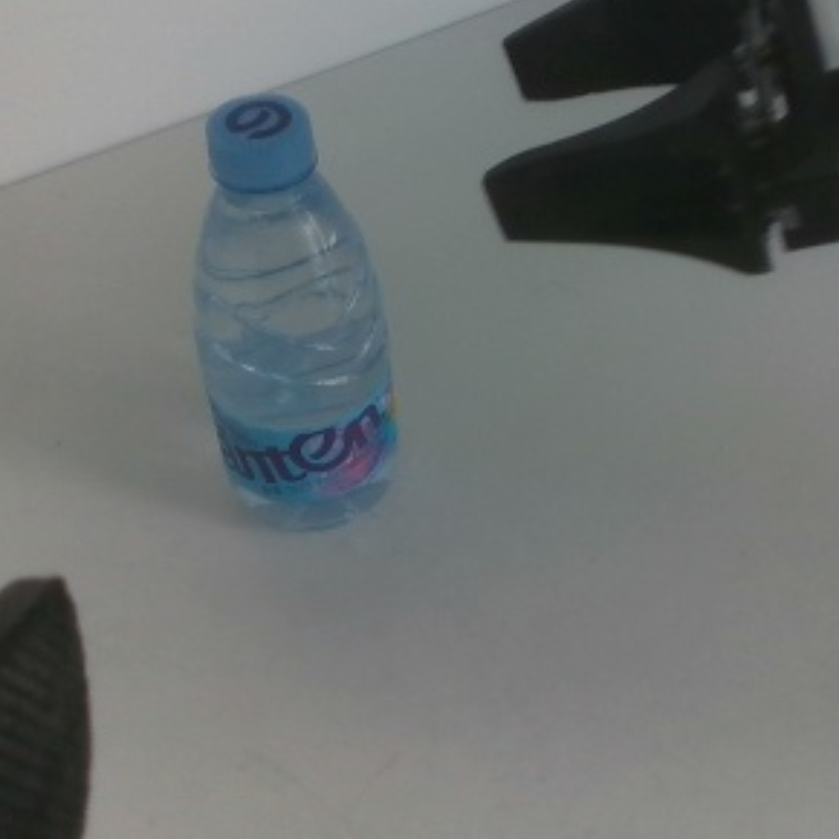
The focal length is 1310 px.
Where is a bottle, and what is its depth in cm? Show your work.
Pixel: (302, 319)
Opposite edges: (196, 317), (383, 301)
Size in pixels = sqrt((383 - 196)^2 + (317 - 301)^2) = 188 px
Real size ≈ 6.1 cm
Distance = focal length * real size / size in pixels = 1310 * 6.1 / 188 = 42.5 cm
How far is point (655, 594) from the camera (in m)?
0.445
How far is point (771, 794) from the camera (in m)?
0.392
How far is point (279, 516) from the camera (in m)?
0.469
